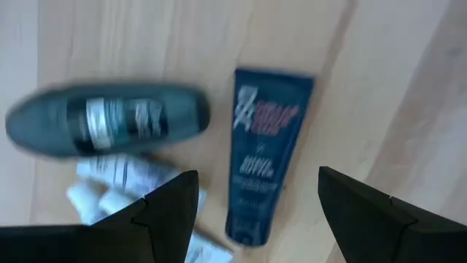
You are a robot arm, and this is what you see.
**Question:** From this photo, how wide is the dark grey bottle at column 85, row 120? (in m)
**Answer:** 0.040 m.

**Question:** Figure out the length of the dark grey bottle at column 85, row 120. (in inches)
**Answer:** 4.7 in.

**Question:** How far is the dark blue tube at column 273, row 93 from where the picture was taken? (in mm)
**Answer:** 133 mm.

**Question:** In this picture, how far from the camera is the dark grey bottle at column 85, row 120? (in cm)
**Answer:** 13.1 cm.

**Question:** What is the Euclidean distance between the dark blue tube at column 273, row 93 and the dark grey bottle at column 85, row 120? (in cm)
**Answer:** 10.6 cm.

